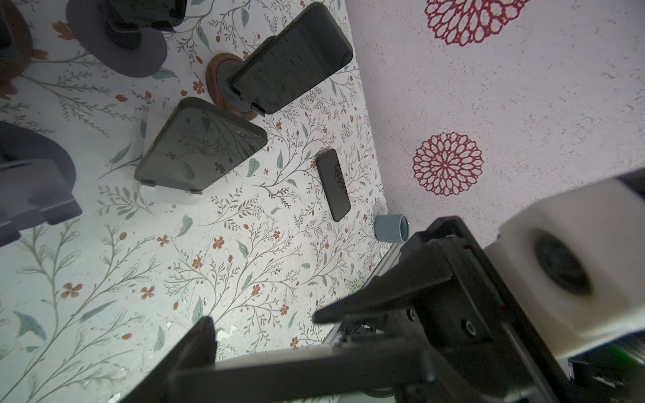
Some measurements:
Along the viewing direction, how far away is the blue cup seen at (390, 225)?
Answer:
About 616 millimeters.
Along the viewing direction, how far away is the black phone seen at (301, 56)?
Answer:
About 249 millimeters.
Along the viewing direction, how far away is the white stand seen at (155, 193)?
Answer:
About 252 millimeters.
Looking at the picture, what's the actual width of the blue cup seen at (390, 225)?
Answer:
About 97 millimeters.
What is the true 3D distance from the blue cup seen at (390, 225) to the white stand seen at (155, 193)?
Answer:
About 548 millimeters.
